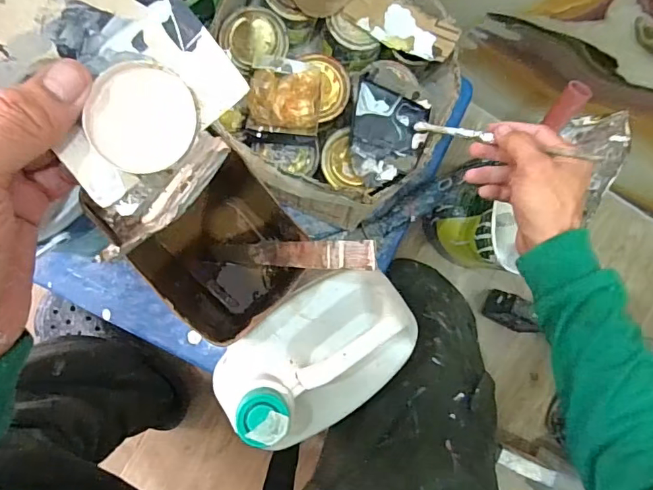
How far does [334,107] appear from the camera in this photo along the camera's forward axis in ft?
1.70

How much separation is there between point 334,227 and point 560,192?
10.32 inches

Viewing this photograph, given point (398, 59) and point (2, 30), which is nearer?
point (2, 30)

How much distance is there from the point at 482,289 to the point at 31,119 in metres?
0.70

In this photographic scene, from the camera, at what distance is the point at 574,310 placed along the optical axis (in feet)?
1.25

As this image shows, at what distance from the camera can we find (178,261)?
0.56 m

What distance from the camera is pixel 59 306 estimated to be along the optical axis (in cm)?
63.7

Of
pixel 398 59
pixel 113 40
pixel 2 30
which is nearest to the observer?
pixel 2 30

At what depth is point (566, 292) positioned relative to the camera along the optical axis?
0.39m

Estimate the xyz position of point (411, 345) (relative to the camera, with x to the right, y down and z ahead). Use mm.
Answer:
(70, 85, 405)

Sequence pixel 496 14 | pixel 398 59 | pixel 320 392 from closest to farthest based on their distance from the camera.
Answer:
pixel 320 392
pixel 398 59
pixel 496 14

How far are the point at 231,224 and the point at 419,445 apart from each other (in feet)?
1.06

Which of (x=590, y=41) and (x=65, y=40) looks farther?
(x=590, y=41)

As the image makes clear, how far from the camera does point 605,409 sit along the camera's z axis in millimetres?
354

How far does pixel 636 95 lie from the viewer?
57.9cm

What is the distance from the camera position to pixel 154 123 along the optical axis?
0.19m

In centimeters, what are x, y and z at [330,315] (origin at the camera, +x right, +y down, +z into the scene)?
(0.2, 5.9, 39.6)

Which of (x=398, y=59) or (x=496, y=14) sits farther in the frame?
(x=496, y=14)

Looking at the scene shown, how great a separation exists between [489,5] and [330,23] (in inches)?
7.51

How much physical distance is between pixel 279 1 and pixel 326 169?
0.575ft

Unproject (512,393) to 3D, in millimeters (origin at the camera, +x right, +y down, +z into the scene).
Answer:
(288, 234, 759)

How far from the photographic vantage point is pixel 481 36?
24.95 inches
